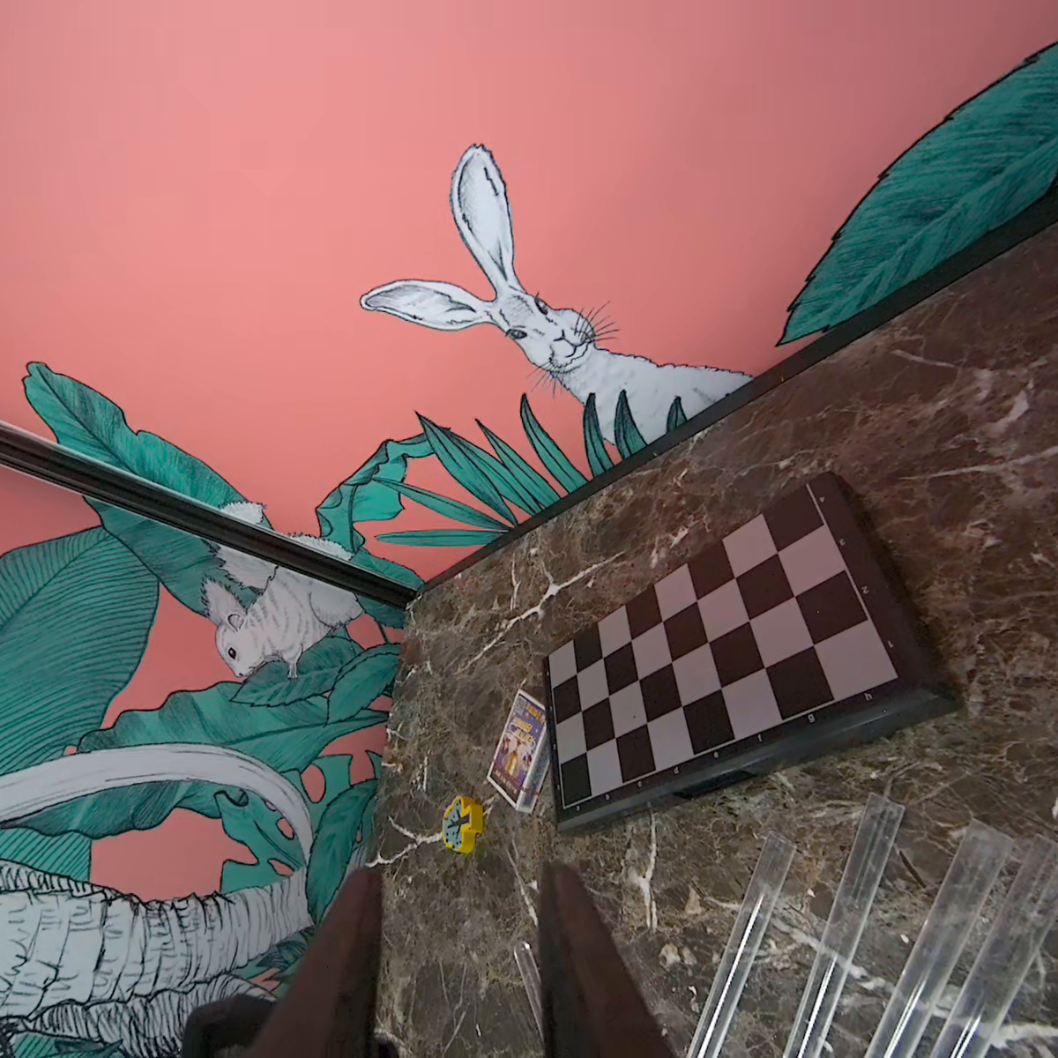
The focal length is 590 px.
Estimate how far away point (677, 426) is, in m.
0.575
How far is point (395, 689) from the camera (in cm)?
87.9
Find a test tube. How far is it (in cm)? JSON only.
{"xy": [762, 894], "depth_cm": 34.9}
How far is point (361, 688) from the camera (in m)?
0.904
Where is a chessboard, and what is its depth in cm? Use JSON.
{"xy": [768, 659], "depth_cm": 36.6}
